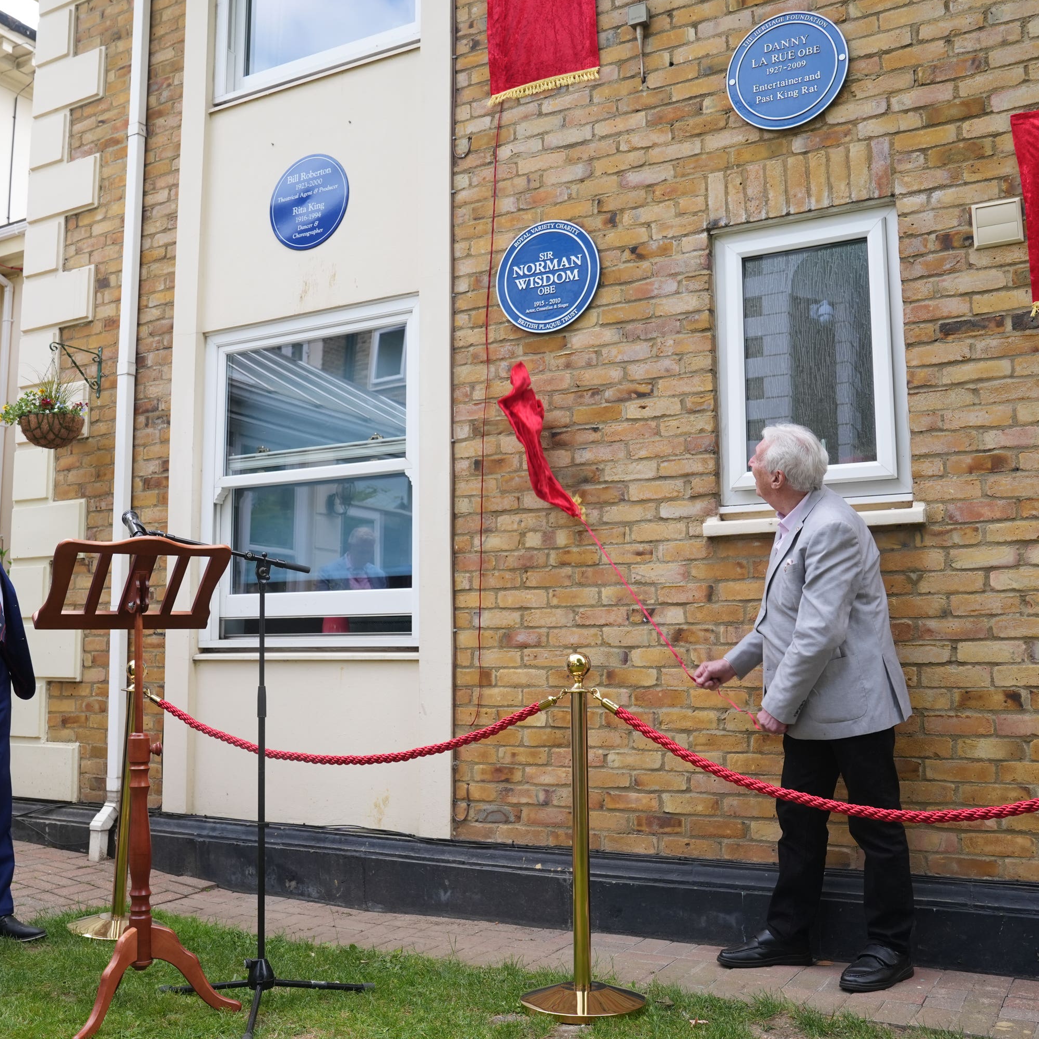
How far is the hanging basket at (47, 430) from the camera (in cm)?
669.9
